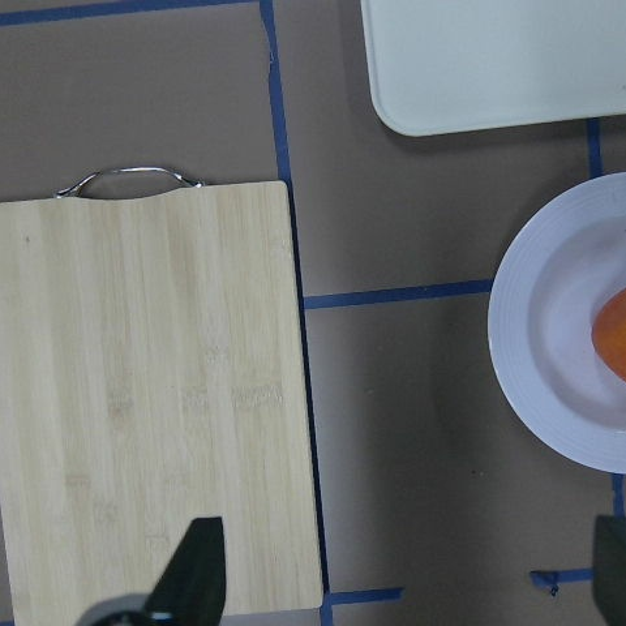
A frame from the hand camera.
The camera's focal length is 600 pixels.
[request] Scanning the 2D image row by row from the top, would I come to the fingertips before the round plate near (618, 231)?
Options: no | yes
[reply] no
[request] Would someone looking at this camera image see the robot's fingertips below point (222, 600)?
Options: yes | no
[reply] no
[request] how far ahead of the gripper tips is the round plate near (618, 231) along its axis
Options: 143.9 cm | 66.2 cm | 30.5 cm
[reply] 30.5 cm
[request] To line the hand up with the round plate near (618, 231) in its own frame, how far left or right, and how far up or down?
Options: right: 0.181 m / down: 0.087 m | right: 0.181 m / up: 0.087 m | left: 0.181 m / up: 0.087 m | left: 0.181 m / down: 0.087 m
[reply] right: 0.181 m / up: 0.087 m
